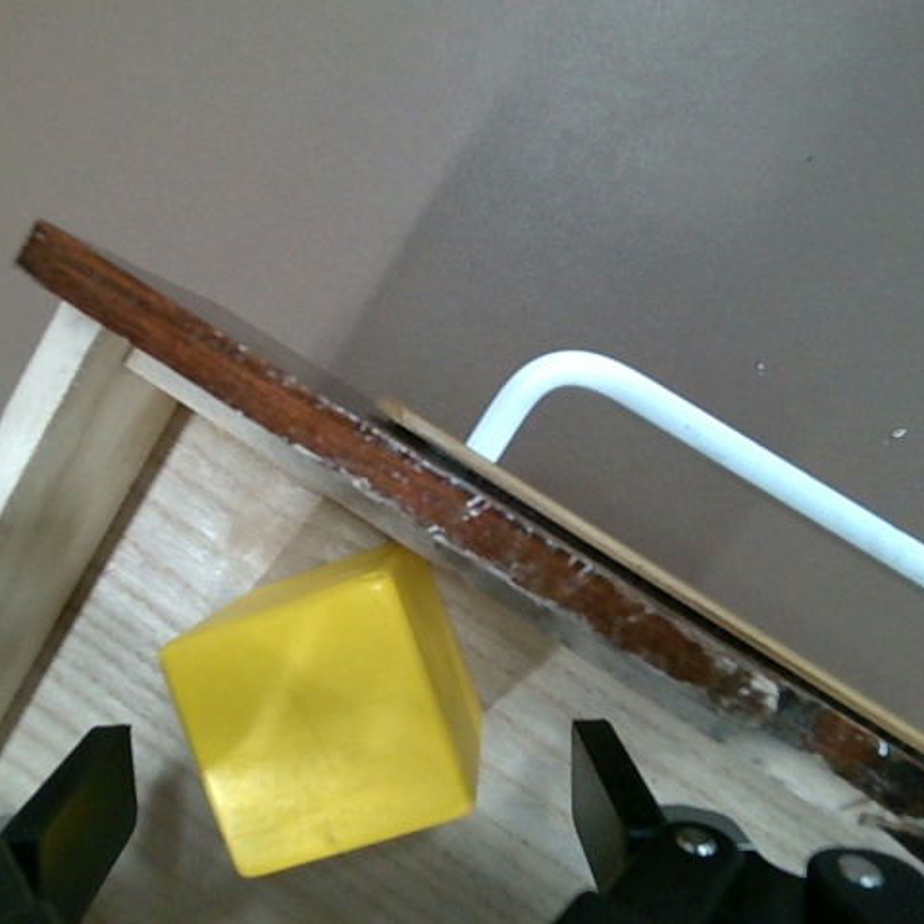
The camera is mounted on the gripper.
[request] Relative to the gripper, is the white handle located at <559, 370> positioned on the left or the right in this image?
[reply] Right.
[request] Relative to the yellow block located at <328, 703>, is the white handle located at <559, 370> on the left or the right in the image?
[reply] Right.
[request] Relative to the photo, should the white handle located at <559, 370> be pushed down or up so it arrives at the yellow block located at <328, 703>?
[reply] Down.
